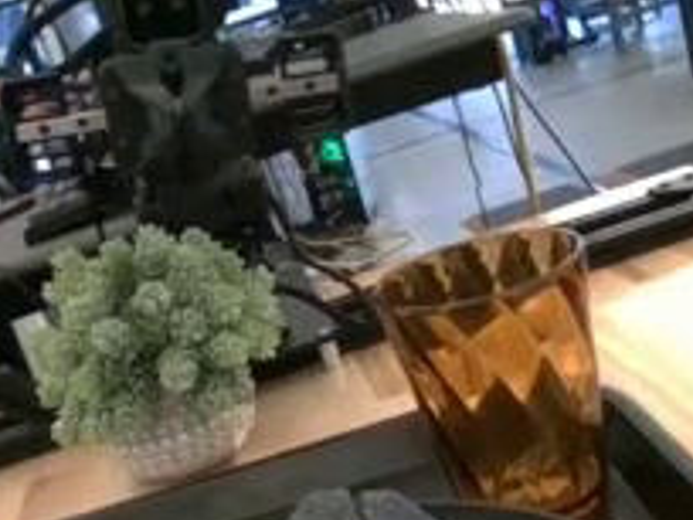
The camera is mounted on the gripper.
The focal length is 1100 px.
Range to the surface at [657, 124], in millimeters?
4645 mm
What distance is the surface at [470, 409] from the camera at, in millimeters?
466 mm
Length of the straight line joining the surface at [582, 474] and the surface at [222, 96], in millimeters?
262 mm
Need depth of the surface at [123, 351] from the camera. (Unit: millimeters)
577 mm
